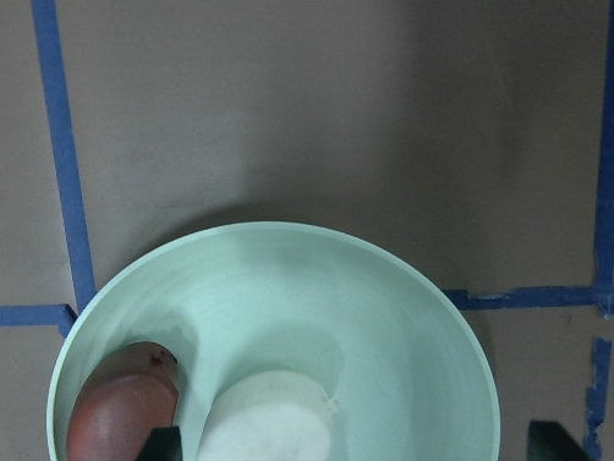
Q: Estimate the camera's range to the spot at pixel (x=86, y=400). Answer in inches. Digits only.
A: 9.3
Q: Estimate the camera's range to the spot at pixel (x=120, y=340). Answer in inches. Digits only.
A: 10.0
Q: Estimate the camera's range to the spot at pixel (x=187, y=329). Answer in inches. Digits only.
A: 10.3
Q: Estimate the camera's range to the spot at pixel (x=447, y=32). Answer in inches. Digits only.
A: 9.4
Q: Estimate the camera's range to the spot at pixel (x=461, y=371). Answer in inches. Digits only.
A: 9.9
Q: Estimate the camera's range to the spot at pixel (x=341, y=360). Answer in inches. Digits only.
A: 10.4
